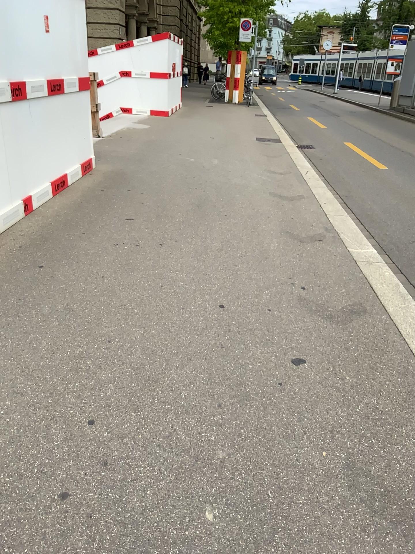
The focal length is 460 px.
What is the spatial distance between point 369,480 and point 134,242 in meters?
2.58

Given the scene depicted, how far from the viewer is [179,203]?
4.76m

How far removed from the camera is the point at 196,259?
3.51 m

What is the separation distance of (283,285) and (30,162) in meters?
2.60

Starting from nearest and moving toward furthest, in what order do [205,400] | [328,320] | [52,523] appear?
[52,523] → [205,400] → [328,320]

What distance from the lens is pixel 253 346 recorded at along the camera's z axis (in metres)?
2.49

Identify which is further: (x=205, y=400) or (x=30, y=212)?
(x=30, y=212)

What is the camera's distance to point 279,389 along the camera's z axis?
2.17 metres

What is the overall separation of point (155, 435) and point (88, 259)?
183 cm

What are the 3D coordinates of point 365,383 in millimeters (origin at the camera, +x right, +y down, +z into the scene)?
(778, 533, 2277)

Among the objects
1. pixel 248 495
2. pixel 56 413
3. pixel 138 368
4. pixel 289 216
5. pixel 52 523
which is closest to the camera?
pixel 52 523

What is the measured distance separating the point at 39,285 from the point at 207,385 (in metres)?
1.40

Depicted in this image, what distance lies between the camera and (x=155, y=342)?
2.45 metres

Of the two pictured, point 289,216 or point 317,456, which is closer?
point 317,456

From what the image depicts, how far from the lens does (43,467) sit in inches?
65.0

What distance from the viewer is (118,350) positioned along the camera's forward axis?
7.72ft

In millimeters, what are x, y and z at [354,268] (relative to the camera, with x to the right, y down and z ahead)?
(1144, -55, 3596)

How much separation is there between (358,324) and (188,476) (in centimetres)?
155

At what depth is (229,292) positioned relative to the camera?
306 cm

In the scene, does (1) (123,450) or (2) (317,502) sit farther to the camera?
(1) (123,450)

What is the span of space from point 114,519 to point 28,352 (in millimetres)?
1065

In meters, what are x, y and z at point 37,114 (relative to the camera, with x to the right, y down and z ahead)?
(-1.58, -1.48, 4.24)

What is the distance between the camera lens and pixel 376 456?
6.00ft
